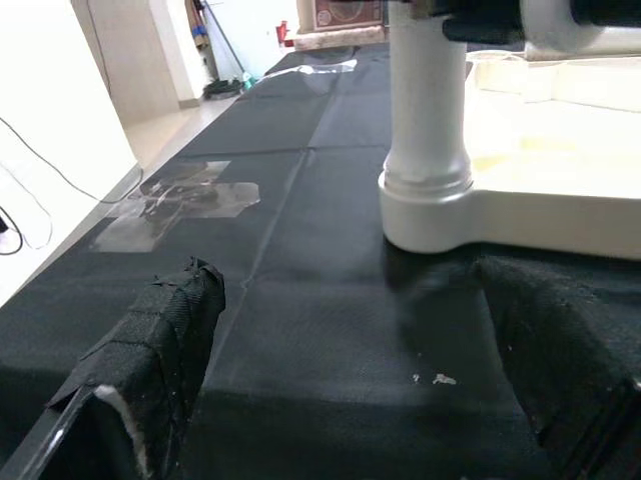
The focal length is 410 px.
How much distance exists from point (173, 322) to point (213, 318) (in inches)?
0.76

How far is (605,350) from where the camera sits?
62mm

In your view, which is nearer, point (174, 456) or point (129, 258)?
point (174, 456)

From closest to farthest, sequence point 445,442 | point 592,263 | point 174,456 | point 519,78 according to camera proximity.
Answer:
point 174,456 < point 445,442 < point 592,263 < point 519,78

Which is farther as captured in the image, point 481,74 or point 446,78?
point 481,74

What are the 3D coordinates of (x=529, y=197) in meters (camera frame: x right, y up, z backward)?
(0.111, 0.024, -0.214)

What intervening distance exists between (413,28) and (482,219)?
0.362 ft

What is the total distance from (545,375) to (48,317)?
0.278 metres

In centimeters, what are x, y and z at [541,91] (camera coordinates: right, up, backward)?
(23.0, 15.8, -41.9)

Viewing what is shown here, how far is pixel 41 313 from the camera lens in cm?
25.6

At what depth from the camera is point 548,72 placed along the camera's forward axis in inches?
16.83

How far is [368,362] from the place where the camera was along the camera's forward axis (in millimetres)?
195

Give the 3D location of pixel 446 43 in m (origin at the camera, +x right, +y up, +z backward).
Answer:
(0.056, 0.090, -0.181)

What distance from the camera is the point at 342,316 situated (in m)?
0.223

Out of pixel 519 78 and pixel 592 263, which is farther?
pixel 519 78

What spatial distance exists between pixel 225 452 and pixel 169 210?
226mm

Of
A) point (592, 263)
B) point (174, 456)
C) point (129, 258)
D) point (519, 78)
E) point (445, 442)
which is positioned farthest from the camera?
point (519, 78)

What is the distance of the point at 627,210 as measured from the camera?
197mm

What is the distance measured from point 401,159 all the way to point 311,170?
177 mm

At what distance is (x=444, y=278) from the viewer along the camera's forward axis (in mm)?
233

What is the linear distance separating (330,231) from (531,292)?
220 mm

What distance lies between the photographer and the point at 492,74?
0.447 metres

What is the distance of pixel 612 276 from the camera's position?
20.9 centimetres
